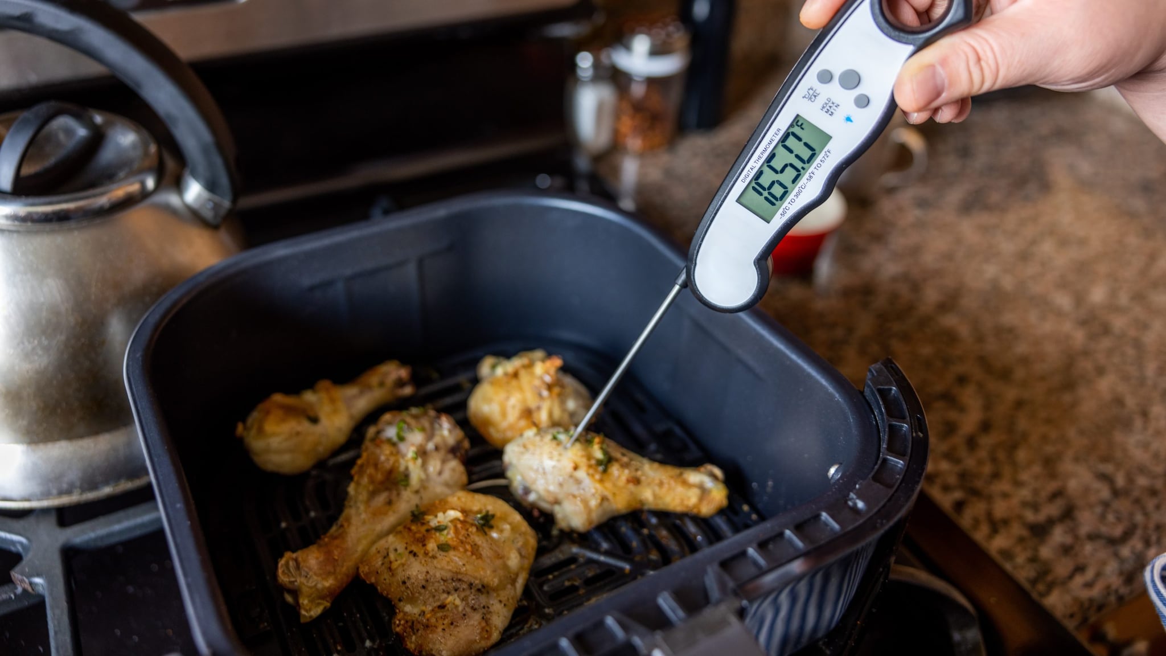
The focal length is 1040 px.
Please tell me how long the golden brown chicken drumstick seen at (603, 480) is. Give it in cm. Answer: 10.0
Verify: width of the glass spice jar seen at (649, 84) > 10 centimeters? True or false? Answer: False
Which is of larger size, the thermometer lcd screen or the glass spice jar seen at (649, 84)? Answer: glass spice jar
